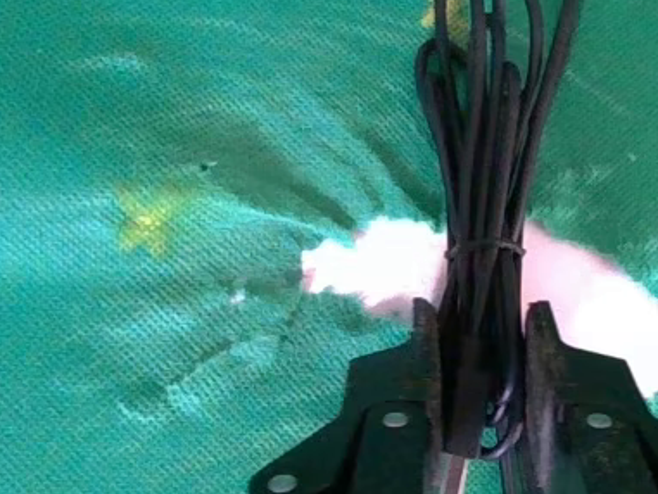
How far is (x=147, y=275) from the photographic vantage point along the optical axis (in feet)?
0.610

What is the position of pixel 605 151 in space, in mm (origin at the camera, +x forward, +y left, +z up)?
(204, -77, 27)

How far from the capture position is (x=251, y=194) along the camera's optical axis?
0.192m

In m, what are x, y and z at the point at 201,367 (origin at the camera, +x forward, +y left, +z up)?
(0.183, 0.030, -0.029)

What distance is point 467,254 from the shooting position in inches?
6.89

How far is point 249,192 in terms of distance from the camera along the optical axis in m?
0.192

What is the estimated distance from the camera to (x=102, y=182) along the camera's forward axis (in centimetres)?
18.8

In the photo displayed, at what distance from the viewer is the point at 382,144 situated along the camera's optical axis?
0.648ft

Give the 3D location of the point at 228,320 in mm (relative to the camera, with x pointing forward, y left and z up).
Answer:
(186, 24, -18)

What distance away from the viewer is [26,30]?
0.193 meters

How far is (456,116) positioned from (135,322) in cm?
9.2

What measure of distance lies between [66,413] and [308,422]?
5.5 cm

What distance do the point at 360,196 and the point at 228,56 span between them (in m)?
0.047

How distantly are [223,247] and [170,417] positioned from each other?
0.042 meters

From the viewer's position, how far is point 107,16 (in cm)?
19.5

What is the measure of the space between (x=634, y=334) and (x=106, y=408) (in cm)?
13.6

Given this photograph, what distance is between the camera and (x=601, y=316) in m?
0.196

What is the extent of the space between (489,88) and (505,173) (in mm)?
24
